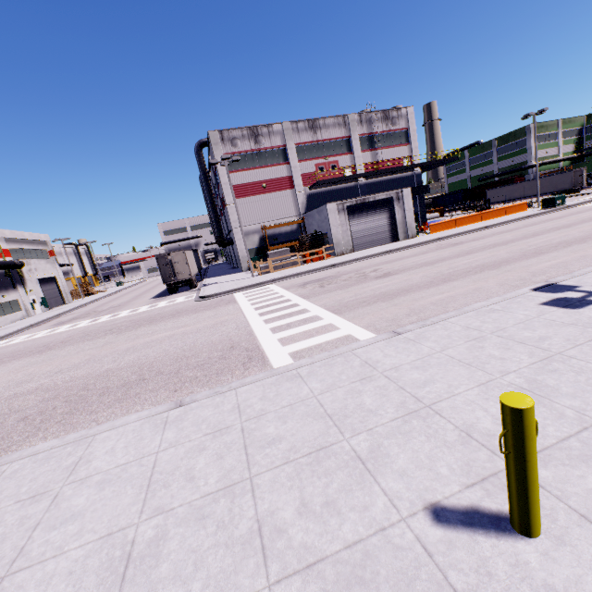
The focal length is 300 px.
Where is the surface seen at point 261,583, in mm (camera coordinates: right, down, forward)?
(-292, 2418, 2492)

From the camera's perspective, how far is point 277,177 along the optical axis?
3328 centimetres

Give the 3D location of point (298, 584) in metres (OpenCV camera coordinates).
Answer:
(0.02, 2.36, 2.43)

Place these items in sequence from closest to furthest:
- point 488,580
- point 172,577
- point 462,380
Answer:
point 488,580, point 172,577, point 462,380

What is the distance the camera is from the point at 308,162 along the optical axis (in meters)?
34.0

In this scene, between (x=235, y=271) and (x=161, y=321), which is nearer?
(x=161, y=321)

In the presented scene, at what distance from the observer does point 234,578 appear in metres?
2.57

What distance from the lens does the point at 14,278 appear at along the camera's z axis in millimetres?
35969

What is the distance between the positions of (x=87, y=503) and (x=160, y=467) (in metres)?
0.89

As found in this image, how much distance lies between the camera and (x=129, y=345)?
41.4 feet

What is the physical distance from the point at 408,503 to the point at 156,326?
15.1 m

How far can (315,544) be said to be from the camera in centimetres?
271

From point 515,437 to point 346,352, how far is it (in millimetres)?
4399

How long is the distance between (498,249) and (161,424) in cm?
1781

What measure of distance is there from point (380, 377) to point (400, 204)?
89.8 feet

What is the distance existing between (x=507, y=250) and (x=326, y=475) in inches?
649

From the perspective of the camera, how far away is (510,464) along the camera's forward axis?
2.34 m

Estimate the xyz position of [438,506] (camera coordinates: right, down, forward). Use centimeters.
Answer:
(136, 200, 281)

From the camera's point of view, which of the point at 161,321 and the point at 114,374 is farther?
the point at 161,321

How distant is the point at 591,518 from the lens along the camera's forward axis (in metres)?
2.44

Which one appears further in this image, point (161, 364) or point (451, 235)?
point (451, 235)

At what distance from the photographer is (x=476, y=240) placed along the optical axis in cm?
2111

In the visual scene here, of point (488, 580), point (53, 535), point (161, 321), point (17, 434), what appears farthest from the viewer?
point (161, 321)
